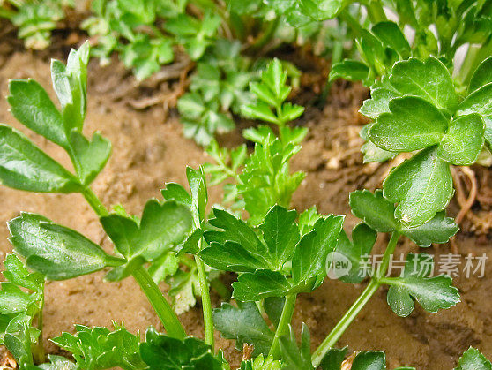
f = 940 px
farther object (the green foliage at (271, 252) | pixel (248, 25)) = pixel (248, 25)
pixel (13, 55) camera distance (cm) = 45
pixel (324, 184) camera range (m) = 0.40
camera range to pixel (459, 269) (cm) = 37
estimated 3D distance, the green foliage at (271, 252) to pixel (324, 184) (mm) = 113
